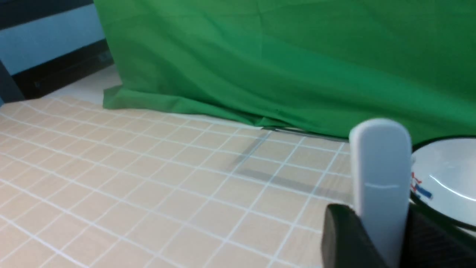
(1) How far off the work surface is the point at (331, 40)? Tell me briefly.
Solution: It's 110 mm up.
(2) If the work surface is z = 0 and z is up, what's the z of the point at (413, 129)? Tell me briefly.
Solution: Its height is 21 mm.
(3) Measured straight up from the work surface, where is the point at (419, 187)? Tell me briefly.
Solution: Its height is 37 mm.
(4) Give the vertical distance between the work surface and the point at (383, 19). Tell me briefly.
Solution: Its height is 129 mm.
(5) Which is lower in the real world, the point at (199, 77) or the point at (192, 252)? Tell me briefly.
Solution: It's the point at (192, 252).
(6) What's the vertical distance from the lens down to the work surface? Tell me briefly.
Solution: The camera is at 225 mm.
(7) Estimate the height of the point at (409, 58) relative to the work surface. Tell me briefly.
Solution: It's 92 mm up.
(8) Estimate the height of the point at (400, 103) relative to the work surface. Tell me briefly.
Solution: Its height is 48 mm.
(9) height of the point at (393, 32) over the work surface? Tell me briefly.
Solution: It's 117 mm up.
